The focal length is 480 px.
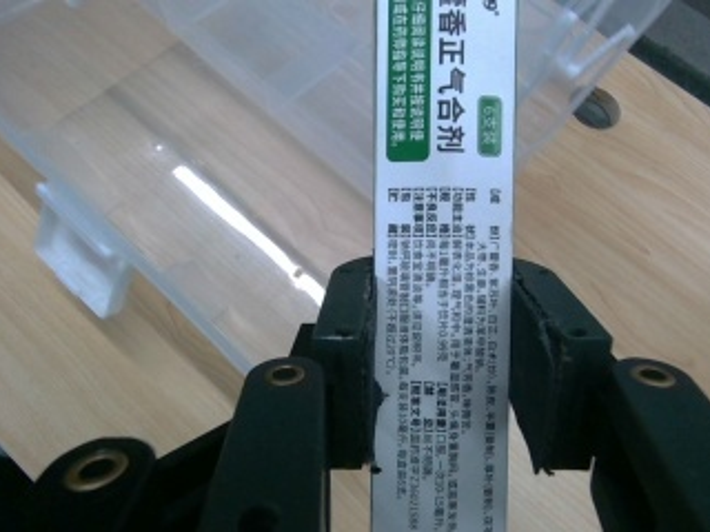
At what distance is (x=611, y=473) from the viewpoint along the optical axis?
2.65 inches

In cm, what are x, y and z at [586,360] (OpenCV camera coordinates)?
(3.6, 1.5, 7.1)

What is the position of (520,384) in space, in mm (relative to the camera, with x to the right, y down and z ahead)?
(31, 22, 88)

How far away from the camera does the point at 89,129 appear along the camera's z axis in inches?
16.11

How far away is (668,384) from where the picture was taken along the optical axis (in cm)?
6.5

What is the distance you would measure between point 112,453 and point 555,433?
0.209 feet

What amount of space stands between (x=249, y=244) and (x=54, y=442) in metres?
0.179

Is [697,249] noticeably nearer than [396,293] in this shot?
No

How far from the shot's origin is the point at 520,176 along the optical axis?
0.407 m

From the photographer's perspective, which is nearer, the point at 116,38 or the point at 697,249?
the point at 697,249

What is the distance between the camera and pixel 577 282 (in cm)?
37.3

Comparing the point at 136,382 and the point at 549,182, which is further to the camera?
the point at 549,182

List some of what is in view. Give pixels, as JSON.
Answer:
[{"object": "clear bin", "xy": [149, 145]}]

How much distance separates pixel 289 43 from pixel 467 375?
423 mm

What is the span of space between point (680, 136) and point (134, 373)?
505mm

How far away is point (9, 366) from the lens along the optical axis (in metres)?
0.340

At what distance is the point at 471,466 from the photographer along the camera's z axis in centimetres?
9.4

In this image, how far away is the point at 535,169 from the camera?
0.410m
